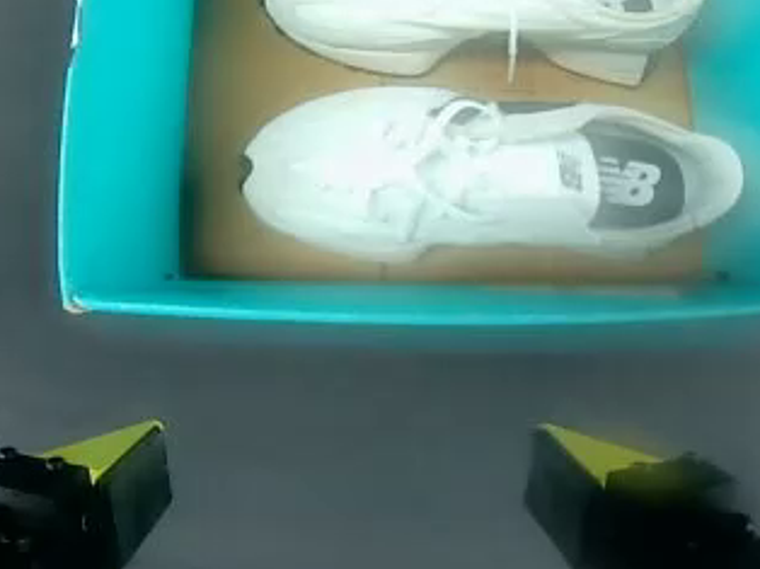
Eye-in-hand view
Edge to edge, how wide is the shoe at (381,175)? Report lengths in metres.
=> 0.074 m
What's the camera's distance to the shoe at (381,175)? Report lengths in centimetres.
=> 25.5 cm
